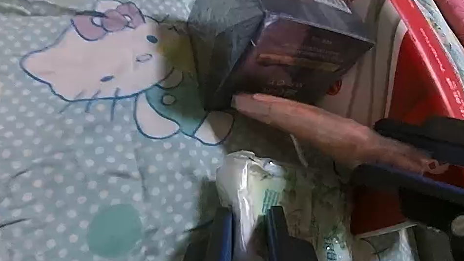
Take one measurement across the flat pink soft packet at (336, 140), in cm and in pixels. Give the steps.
True size ≈ 1.9 cm
Edges: (329, 157), (347, 118)
Size in the image = sqrt((347 - 329)^2 + (157 - 118)^2) = 43 px
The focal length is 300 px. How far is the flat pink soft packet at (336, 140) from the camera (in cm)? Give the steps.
Distance from the camera = focal length * true size / size in the image = 300 * 1.9 / 43 = 13.3 cm
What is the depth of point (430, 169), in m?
0.132
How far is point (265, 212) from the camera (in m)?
0.121
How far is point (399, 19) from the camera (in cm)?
14.5
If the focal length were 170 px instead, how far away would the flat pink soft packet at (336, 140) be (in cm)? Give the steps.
Distance from the camera = focal length * true size / size in the image = 170 * 1.9 / 43 = 7.5 cm
